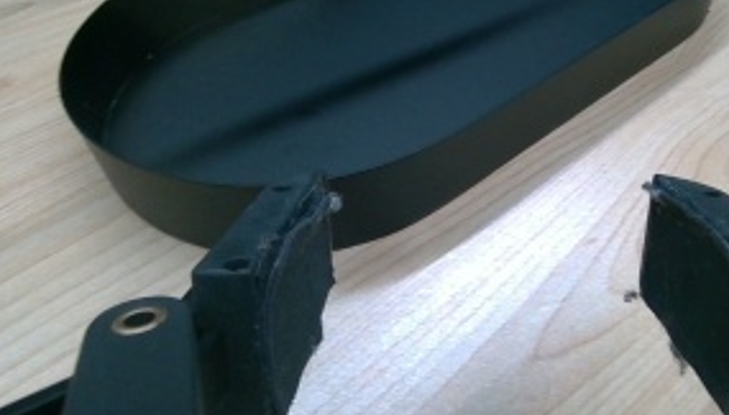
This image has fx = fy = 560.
| Euclidean distance the point at (88, 157) to the oval black tray near (405, 203) (mm) | 116 |
| the oval black tray near (405, 203) depth (mm) | 163 |
| the point at (512, 224) distance from lens (mm) | 167 |
